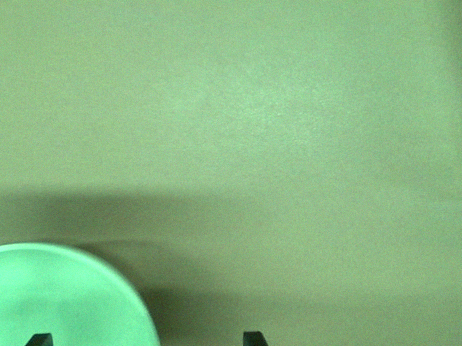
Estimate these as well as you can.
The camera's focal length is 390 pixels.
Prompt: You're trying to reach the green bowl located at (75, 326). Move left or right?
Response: Left

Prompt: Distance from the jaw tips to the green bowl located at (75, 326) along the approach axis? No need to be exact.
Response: ~8 cm

